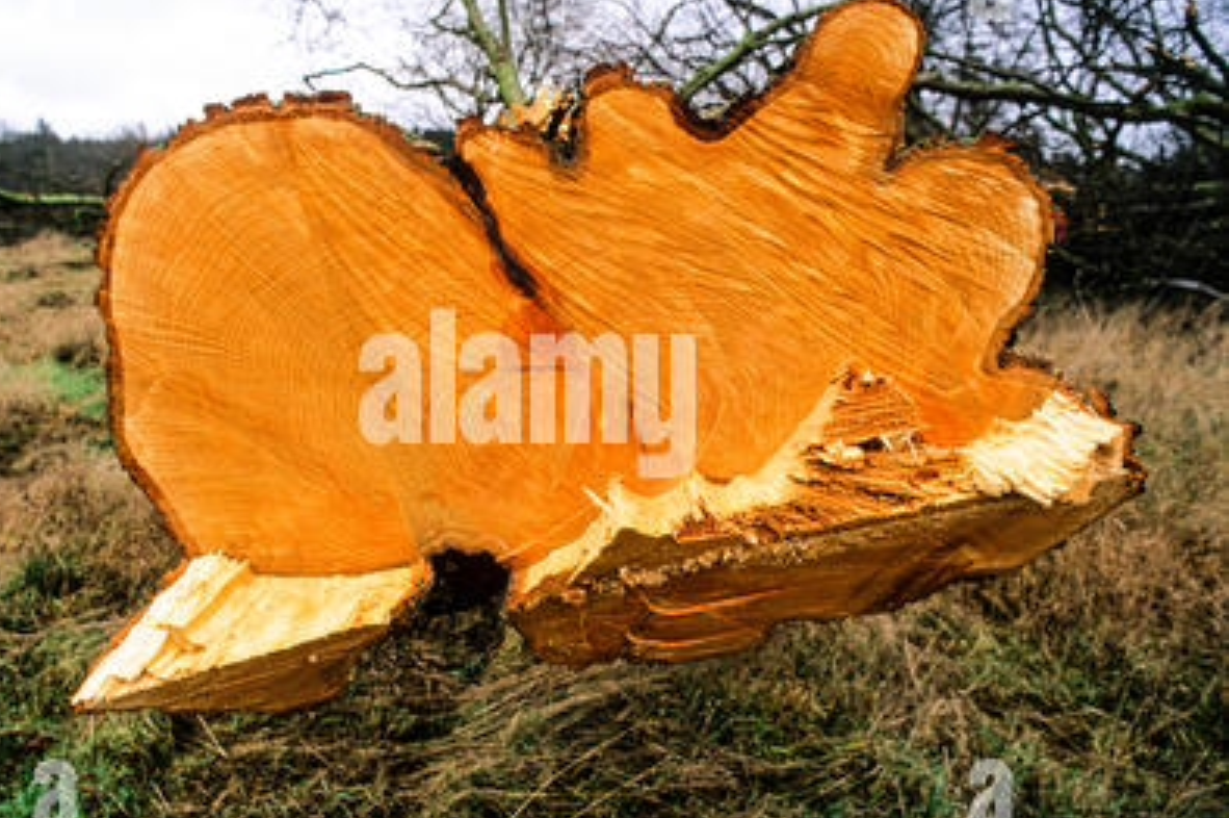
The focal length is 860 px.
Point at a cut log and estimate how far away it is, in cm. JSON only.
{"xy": [619, 276], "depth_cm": 82.6}
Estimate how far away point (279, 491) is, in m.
0.851
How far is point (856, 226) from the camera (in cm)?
83.0
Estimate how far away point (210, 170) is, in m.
0.747
